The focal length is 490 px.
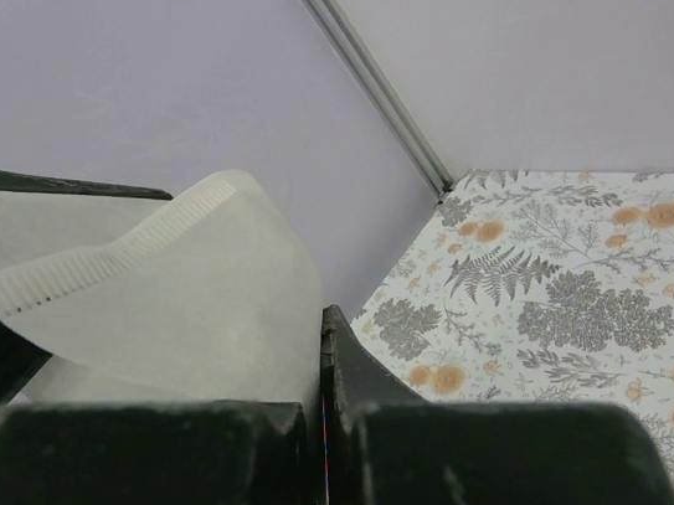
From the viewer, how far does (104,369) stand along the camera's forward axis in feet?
0.354

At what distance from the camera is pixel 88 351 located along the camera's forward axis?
4.24 inches

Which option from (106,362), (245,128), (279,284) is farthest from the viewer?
(245,128)

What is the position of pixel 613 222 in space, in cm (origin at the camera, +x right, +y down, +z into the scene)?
(32.8, -3.5, 57.9)

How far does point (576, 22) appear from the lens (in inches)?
20.35

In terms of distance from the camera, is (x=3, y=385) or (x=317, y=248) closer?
(x=3, y=385)

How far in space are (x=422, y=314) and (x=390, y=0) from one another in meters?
0.424

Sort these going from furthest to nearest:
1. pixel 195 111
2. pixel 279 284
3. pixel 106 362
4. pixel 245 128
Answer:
pixel 245 128
pixel 195 111
pixel 279 284
pixel 106 362

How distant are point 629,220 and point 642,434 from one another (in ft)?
2.043

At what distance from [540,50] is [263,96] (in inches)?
14.30

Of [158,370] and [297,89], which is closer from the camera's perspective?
[158,370]

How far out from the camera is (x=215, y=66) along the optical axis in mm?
649

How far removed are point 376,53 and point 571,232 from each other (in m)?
0.390

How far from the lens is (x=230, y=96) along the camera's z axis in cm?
66.6

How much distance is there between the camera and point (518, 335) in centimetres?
55.3

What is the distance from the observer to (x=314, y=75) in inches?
28.81

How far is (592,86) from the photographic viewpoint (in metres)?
0.564

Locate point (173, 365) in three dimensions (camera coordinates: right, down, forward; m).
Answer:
(-0.038, 0.026, 0.113)

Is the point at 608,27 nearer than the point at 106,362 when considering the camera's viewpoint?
No

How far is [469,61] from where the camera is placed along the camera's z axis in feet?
2.128

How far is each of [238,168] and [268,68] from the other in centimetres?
14.7

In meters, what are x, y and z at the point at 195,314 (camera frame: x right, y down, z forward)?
(-0.036, 0.016, 0.123)

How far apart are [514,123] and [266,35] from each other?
14.53 inches
